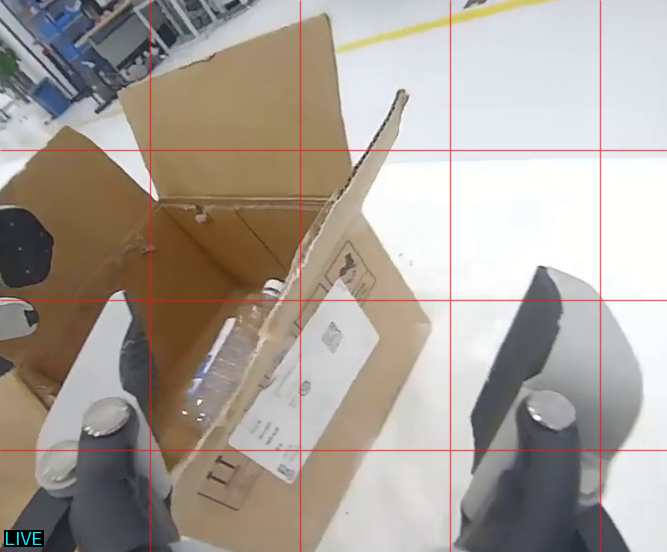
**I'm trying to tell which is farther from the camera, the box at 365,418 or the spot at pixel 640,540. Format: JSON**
{"result": "box at 365,418"}

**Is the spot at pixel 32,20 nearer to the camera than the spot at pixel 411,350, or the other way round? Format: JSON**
{"result": "spot at pixel 411,350"}

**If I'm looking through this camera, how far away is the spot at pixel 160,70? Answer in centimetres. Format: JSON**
{"result_cm": 456}

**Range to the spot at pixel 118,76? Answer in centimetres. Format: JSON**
{"result_cm": 485}

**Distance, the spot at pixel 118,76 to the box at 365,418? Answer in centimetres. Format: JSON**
{"result_cm": 561}

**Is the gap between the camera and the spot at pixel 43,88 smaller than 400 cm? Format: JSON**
{"result": false}

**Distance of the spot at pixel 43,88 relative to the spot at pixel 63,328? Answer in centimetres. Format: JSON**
{"result_cm": 710}

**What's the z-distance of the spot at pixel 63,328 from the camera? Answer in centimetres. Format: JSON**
{"result_cm": 42}

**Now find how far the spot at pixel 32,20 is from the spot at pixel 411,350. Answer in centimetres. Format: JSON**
{"result_cm": 712}

